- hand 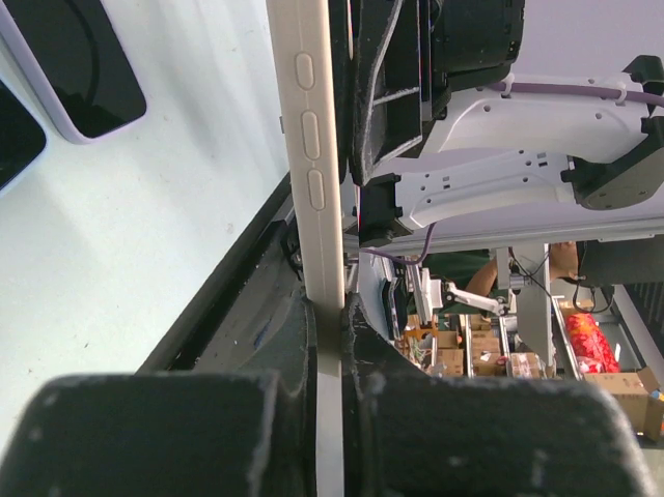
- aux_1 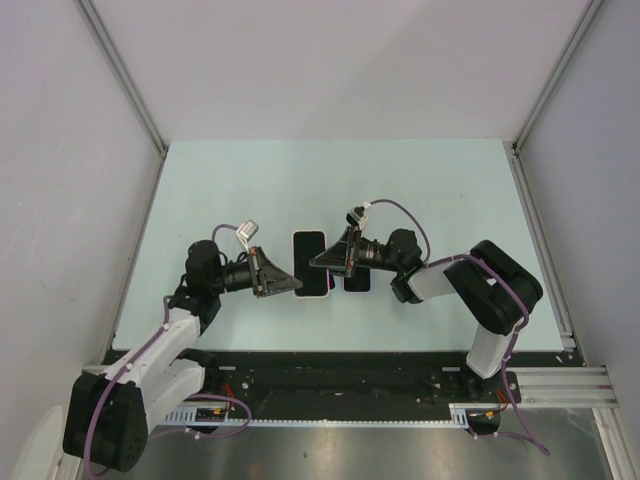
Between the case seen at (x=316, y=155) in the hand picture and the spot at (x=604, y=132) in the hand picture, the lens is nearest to the case seen at (x=316, y=155) in the hand picture.
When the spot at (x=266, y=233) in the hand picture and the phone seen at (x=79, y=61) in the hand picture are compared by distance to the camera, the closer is the phone seen at (x=79, y=61) in the hand picture.
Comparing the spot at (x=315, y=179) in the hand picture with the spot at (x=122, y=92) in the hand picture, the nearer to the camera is the spot at (x=315, y=179) in the hand picture.
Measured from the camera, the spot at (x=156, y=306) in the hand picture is 30.9 centimetres away.
